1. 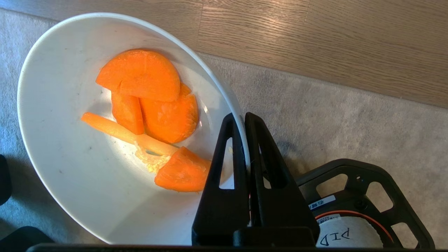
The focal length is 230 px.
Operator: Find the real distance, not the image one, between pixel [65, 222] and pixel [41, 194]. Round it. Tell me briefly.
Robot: Between pixel [65, 222] and pixel [41, 194], the distance is 0.16 m.
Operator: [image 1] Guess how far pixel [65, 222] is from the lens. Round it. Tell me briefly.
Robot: Along the camera's viewing axis, pixel [65, 222] is 1.01 m out.
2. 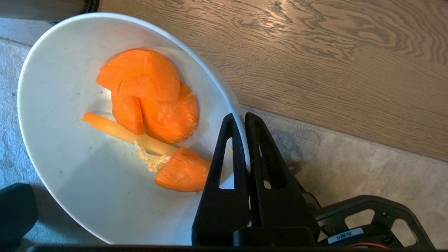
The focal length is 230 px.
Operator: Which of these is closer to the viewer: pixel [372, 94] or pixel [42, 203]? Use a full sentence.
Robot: The nearer to the camera, of pixel [372, 94] and pixel [42, 203], is pixel [372, 94].
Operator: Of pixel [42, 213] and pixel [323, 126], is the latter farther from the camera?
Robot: no
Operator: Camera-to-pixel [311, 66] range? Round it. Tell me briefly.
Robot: The camera is separated from pixel [311, 66] by 0.69 m.
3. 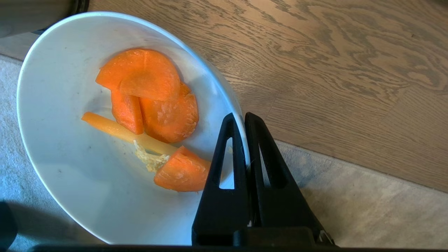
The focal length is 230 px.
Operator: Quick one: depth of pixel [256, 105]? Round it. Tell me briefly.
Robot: By my estimate, pixel [256, 105] is 0.62 m from the camera.
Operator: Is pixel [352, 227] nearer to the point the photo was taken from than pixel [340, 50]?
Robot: no
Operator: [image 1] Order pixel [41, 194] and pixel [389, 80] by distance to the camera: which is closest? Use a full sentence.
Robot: Pixel [41, 194] and pixel [389, 80] differ in depth, and the closer of them is pixel [389, 80].
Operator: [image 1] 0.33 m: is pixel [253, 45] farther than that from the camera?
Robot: yes
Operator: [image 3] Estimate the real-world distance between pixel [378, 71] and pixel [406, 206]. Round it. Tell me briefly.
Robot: The Euclidean distance from pixel [378, 71] to pixel [406, 206] measures 0.58 m.
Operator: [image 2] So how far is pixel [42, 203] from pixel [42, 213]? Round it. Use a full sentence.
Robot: Measured in 3D, the distance from pixel [42, 203] to pixel [42, 213] is 0.06 m.
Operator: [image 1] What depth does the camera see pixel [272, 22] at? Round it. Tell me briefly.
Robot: By my estimate, pixel [272, 22] is 0.68 m from the camera.
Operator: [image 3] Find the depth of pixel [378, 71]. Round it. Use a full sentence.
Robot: The estimated depth of pixel [378, 71] from the camera is 0.57 m.
